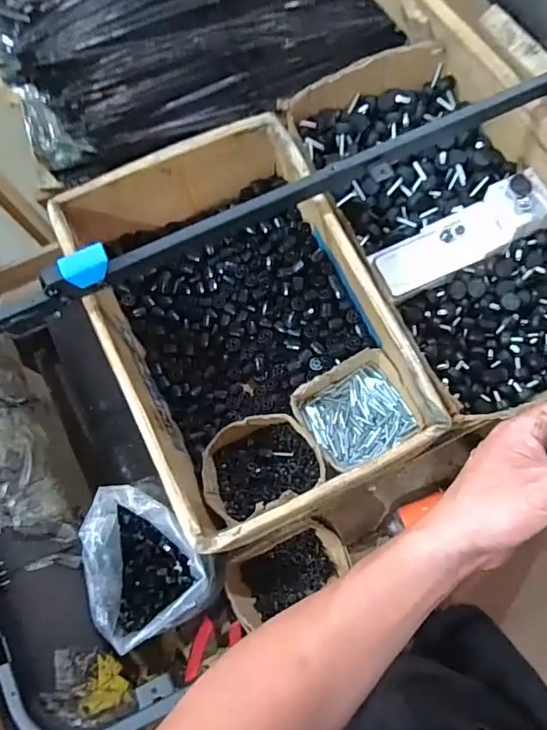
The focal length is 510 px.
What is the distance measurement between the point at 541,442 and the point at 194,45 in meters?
1.362

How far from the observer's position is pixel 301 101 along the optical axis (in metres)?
0.829

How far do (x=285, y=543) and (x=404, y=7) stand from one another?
873 millimetres

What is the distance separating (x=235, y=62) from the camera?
1411mm

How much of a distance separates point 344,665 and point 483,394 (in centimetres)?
50.8

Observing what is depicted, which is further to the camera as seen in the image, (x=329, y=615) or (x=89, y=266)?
(x=89, y=266)

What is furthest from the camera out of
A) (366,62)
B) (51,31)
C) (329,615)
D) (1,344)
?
(51,31)

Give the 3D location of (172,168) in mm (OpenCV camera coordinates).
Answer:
(-137, -277, 785)

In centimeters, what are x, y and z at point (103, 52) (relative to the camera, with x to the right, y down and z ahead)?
(-38.2, -72.0, 131.2)

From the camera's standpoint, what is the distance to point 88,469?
88.5 cm

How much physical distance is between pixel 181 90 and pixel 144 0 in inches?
9.74

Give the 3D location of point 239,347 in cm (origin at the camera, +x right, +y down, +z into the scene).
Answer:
(-4.6, -2.2, 81.7)

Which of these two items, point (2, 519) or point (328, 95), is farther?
point (328, 95)

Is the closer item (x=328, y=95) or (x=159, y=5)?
(x=328, y=95)

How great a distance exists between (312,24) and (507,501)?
142.1cm

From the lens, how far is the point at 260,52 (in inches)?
55.54

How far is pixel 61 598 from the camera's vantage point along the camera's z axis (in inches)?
24.17

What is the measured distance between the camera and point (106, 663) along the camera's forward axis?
595mm

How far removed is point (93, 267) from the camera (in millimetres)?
638

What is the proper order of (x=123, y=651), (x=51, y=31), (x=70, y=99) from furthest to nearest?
(x=70, y=99)
(x=51, y=31)
(x=123, y=651)

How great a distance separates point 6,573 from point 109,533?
0.109 meters

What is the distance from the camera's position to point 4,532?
60.8cm

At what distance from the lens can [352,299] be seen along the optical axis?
30.58 inches
